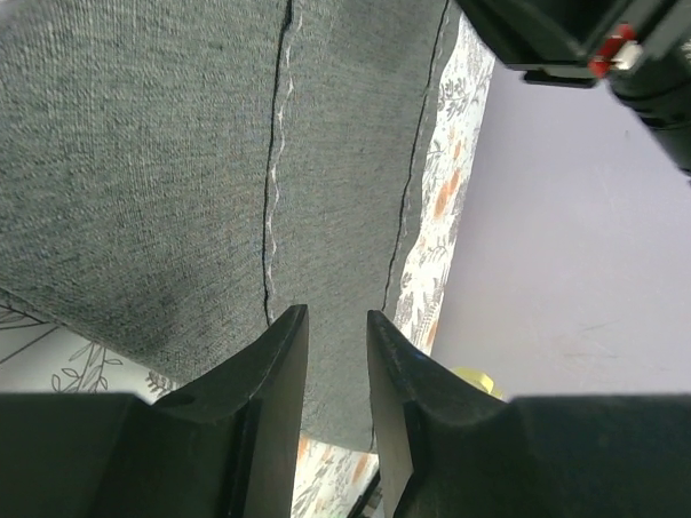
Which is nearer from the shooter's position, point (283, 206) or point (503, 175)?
point (283, 206)

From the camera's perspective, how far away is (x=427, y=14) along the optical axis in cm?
28.3

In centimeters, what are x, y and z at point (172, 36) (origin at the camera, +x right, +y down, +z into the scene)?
(-4.8, -6.2, 12.4)

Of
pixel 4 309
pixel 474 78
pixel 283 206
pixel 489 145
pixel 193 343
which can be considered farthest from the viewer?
pixel 489 145

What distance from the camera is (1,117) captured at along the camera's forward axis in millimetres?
98

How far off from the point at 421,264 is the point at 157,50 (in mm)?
382

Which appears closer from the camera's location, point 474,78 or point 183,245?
point 183,245

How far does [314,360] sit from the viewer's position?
0.951 ft

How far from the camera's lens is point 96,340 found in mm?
132

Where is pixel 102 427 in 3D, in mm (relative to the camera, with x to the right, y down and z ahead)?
(-18, 12, 32)

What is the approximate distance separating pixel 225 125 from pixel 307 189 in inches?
2.75

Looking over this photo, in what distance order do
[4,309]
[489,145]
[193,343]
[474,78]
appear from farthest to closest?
[489,145] → [474,78] → [193,343] → [4,309]

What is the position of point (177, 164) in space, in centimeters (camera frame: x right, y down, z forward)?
(-5.3, -3.0, 14.1)

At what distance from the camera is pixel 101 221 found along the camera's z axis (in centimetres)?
12.6

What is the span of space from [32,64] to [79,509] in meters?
0.11

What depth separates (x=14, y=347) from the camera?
115 mm

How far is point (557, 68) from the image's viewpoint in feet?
0.61

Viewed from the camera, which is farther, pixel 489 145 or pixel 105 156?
pixel 489 145

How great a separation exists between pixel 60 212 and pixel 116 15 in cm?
5.2

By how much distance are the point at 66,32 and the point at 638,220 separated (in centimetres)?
59.1

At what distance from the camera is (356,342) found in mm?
356

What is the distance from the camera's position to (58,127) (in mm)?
109

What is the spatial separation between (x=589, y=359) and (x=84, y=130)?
0.67 meters
